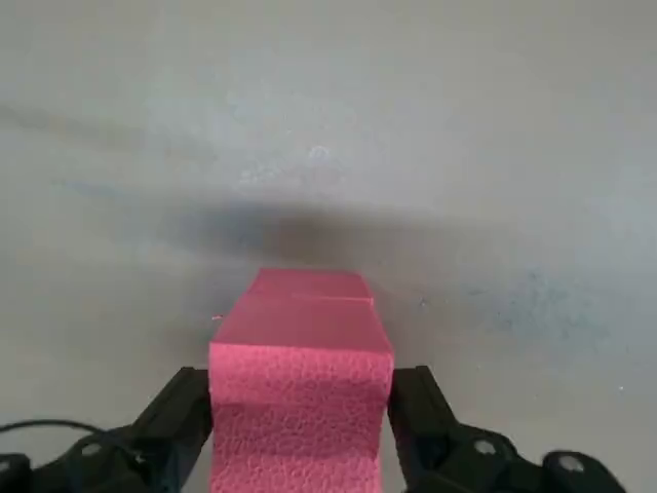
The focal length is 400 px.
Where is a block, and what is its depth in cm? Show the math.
Pixel: (302, 364)
Opposite edges: (209, 381), (390, 381)
Apparent size = 390 - 209 = 181 px
Physical size ≈ 5.3 cm
Depth = focal length · physical size / apparent size = 400 · 5.3 / 181 = 11.7 cm
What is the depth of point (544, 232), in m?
0.251
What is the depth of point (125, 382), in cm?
25.2
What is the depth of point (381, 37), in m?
0.227
